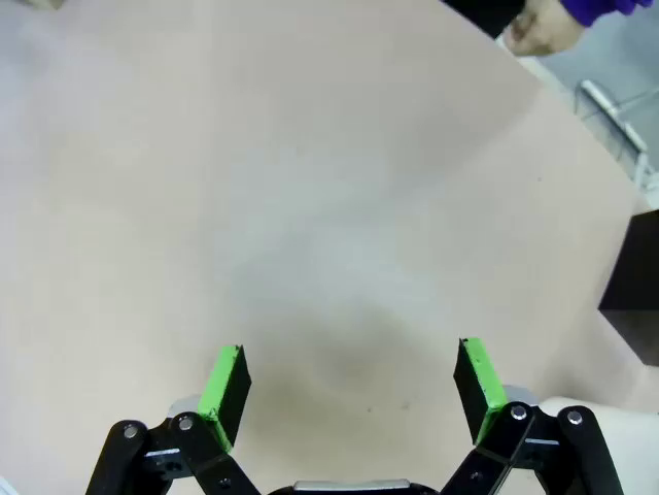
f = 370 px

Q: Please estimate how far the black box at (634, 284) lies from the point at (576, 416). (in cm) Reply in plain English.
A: Measured in 3D, the distance from the black box at (634, 284) to the point at (576, 416) is 25.5 centimetres.
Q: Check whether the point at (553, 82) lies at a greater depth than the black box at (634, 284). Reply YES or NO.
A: YES
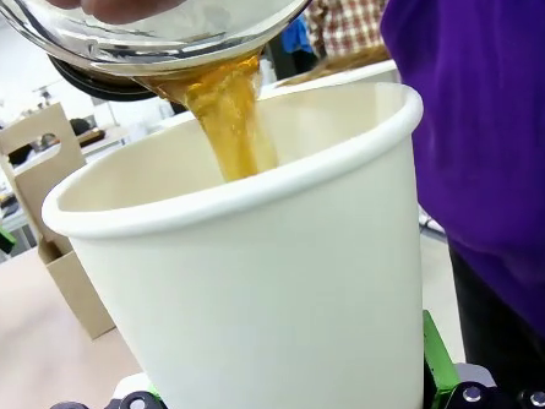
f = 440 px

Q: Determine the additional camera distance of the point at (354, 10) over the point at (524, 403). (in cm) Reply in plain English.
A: Seen from the camera, the point at (354, 10) lies further off than the point at (524, 403) by about 214.6 centimetres.
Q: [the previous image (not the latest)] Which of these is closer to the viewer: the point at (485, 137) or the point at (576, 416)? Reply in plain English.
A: In the depth comparison of the point at (485, 137) and the point at (576, 416), the closer one is the point at (576, 416).
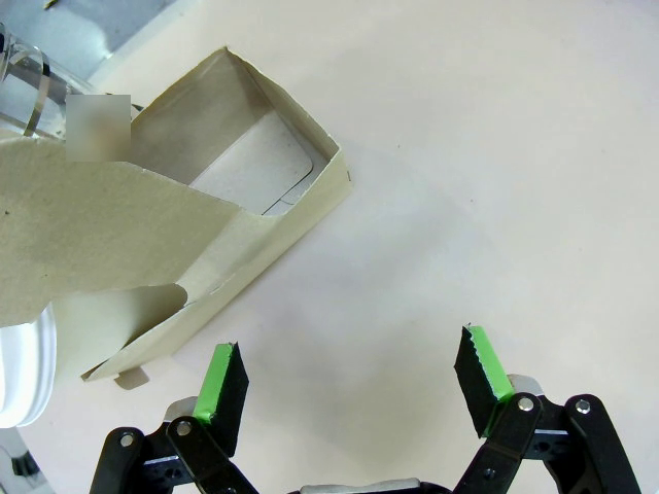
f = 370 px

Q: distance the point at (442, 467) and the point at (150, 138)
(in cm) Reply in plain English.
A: As the crow flies, the point at (442, 467) to the point at (150, 138) is 28.8 centimetres.
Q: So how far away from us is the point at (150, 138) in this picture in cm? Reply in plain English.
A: From the viewpoint of this photo, the point at (150, 138) is 20.1 centimetres away.
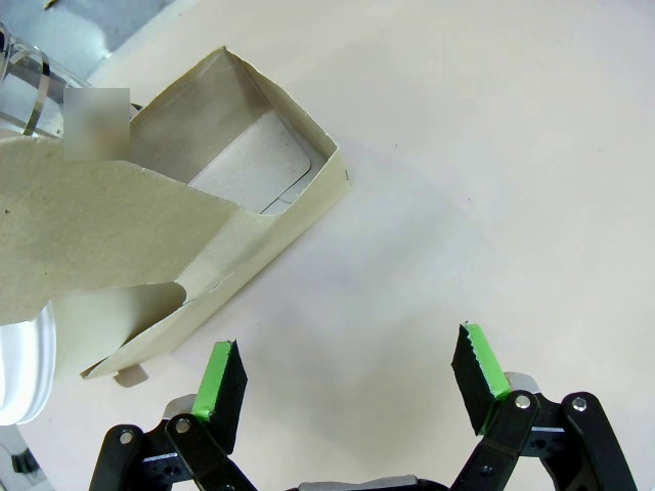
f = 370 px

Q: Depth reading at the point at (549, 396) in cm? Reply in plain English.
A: From the viewpoint of this photo, the point at (549, 396) is 21.5 centimetres away.
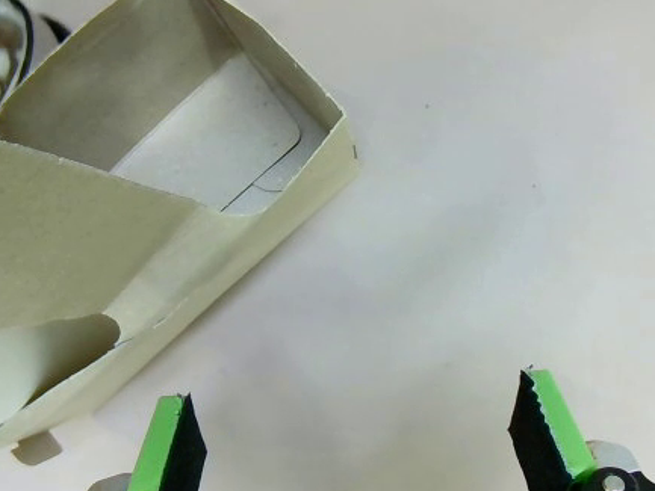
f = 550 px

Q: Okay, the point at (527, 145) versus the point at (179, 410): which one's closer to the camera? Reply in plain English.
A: Between the point at (179, 410) and the point at (527, 145), the nearer to the camera turns out to be the point at (179, 410).
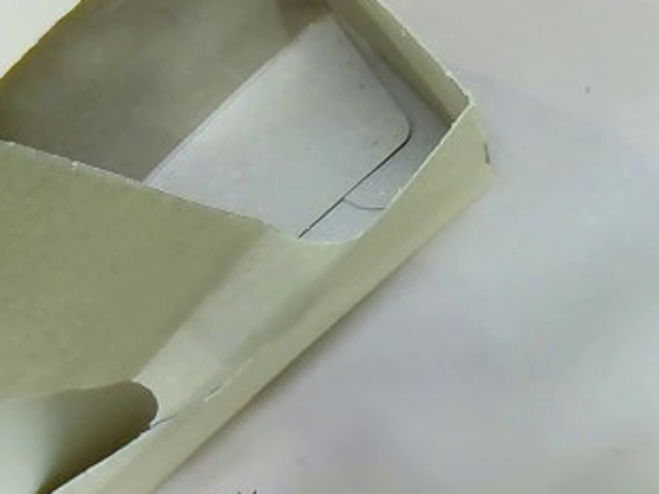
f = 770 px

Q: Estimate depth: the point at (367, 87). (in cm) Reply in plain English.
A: From the viewpoint of this photo, the point at (367, 87) is 25.5 centimetres away.
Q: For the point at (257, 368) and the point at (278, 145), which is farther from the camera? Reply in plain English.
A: For the point at (257, 368) versus the point at (278, 145), the deeper object is the point at (278, 145).
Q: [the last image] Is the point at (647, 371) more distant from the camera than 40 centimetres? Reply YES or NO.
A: NO
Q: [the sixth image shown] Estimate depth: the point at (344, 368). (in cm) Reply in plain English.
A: The point at (344, 368) is at a depth of 24.4 centimetres.
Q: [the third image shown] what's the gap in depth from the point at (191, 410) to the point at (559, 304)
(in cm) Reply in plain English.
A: Relative to the point at (191, 410), the point at (559, 304) is further back by 11.9 centimetres.
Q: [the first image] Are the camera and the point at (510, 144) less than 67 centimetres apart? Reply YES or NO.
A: YES
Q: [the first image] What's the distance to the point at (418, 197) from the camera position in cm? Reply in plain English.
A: From the lens, the point at (418, 197) is about 26.2 centimetres away.
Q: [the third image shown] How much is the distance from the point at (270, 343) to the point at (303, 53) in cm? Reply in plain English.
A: A string stretched from the point at (270, 343) to the point at (303, 53) would measure 21.2 centimetres.
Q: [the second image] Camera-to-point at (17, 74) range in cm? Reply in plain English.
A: The distance between the lens and the point at (17, 74) is 526.3 centimetres.
